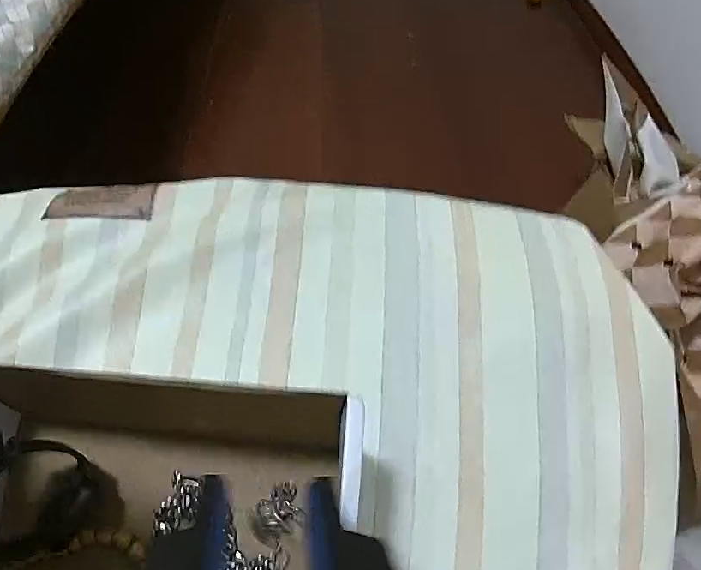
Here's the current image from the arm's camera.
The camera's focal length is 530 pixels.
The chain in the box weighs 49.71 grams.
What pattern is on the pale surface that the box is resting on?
It has stripes in soft orange, grey-blue and pale green tones.
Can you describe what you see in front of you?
I see my gripper over an open box holding a silvery chain and a dark looped item, on a pale striped surface above a dark reddish-brown floor.
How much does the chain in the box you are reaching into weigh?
49.71 grams
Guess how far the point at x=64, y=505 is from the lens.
20 cm.
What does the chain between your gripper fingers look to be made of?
Silvery metal
